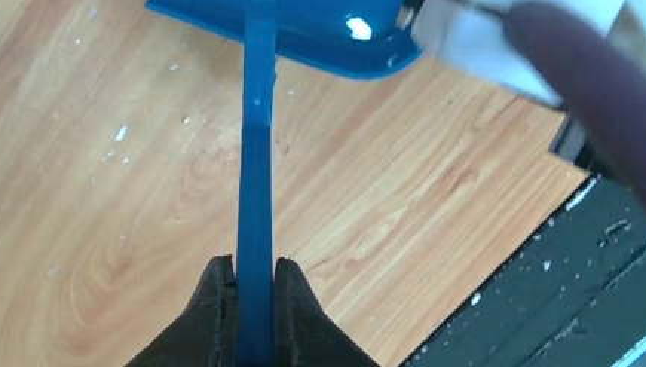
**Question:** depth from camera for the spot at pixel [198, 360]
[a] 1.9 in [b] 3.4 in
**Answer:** b

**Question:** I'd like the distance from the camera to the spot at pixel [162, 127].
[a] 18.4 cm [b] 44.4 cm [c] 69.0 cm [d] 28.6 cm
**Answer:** d

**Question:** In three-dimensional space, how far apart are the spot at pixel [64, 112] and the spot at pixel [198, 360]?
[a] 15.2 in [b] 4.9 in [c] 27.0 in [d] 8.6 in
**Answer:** d

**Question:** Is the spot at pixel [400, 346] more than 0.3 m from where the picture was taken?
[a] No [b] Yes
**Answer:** b

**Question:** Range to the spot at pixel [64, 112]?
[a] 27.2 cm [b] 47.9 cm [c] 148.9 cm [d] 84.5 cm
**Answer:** a

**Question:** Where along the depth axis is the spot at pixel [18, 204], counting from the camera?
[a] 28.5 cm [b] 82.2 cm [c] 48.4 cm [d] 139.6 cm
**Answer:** a

